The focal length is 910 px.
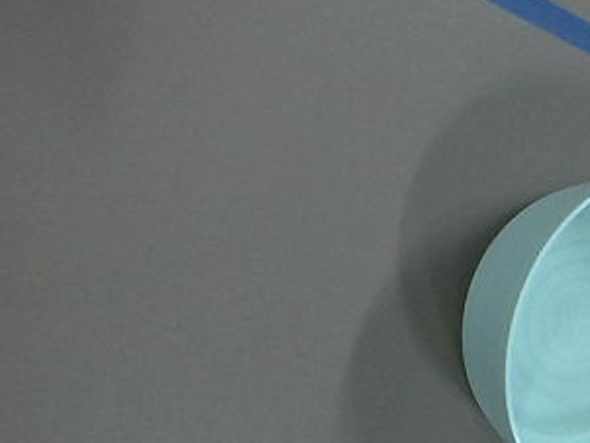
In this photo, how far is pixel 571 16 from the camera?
0.320 metres

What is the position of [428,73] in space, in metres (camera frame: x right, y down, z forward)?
(0.044, -0.049, 0.304)

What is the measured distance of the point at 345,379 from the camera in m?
0.308

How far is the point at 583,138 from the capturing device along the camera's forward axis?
12.92 inches

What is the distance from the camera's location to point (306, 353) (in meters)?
0.302

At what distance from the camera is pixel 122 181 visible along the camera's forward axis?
0.901 feet

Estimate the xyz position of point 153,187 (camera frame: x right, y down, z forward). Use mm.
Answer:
(-43, -11, 278)

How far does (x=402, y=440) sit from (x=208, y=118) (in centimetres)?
13.0

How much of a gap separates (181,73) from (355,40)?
59mm

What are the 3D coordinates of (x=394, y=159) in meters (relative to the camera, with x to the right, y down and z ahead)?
(0.033, -0.021, 0.304)

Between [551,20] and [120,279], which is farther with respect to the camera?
[551,20]

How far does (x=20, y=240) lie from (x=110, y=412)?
61 millimetres

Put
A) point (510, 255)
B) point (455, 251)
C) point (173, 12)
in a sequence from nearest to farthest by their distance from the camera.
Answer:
point (173, 12) < point (510, 255) < point (455, 251)

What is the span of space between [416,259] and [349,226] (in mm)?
27

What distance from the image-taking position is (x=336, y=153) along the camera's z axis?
29.7 cm

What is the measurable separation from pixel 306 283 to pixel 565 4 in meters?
0.133

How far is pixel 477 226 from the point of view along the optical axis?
12.52 inches

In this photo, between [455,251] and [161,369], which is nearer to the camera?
[161,369]

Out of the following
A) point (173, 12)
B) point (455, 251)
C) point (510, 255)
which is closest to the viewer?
point (173, 12)

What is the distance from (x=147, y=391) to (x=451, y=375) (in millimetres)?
107

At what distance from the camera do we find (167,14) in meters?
0.273

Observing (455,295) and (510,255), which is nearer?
(510,255)

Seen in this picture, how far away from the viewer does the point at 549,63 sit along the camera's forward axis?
12.60 inches
